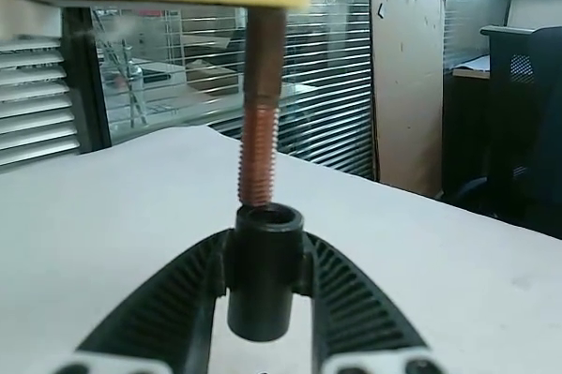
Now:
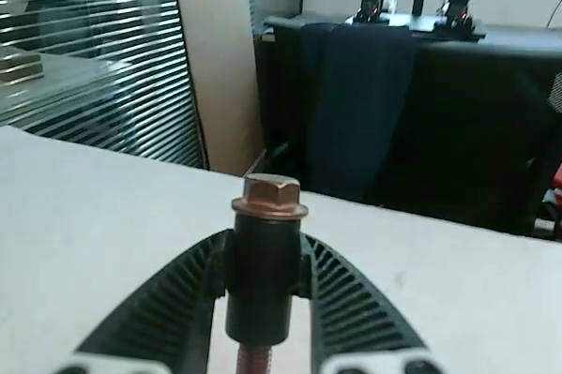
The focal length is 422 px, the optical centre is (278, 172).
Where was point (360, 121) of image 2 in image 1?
out of view
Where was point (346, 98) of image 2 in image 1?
out of view
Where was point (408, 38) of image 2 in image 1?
out of view
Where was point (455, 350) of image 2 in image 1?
out of view
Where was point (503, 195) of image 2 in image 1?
out of view
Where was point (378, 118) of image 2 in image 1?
out of view
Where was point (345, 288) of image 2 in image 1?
on the gripper
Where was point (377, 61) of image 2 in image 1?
out of view
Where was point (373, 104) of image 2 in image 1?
out of view
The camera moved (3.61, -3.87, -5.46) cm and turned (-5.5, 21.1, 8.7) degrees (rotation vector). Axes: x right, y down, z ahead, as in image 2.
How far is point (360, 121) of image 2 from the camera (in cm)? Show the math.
Match in image 1: out of view, so can't triangulate
Depth: about 69.8 cm
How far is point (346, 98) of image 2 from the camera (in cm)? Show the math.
Match in image 1: out of view, so can't triangulate
Depth: about 69.1 cm
